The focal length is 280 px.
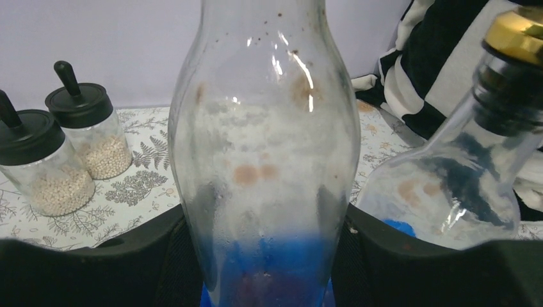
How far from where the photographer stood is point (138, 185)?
0.359m

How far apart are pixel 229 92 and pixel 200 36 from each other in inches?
0.62

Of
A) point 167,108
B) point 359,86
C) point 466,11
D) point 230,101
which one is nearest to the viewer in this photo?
point 230,101

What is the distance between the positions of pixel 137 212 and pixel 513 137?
0.350 m

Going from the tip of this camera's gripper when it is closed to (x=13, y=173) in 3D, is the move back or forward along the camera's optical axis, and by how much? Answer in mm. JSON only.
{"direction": "forward", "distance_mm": 119}

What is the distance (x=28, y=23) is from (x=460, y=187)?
0.552 m

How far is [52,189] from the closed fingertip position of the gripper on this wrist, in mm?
278

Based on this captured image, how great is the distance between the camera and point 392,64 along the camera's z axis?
515mm

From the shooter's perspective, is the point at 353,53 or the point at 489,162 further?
the point at 353,53

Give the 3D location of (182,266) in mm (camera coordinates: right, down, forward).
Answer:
(-29, 35, 88)

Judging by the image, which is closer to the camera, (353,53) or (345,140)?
(345,140)

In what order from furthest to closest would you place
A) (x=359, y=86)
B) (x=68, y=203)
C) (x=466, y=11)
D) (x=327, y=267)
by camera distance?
(x=359, y=86) → (x=466, y=11) → (x=68, y=203) → (x=327, y=267)

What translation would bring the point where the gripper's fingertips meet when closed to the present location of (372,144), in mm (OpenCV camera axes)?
(166, -38, 303)

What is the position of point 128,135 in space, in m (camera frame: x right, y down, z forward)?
(-0.227, -0.033, 0.430)

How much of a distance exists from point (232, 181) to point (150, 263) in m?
0.027

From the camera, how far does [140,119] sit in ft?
1.511

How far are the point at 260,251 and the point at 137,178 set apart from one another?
33.8cm

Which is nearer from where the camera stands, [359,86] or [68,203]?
[68,203]

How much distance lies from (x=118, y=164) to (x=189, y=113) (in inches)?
13.84

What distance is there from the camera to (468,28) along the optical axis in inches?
13.55

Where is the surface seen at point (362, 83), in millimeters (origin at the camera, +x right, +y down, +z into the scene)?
(182, -149, 561)

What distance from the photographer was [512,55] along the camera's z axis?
82mm

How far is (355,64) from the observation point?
54.7 centimetres

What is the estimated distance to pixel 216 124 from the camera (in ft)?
0.208

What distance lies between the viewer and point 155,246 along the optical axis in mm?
71

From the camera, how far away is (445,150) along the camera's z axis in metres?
0.119

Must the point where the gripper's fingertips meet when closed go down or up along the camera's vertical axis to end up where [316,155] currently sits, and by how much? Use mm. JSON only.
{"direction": "up", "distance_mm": 19}
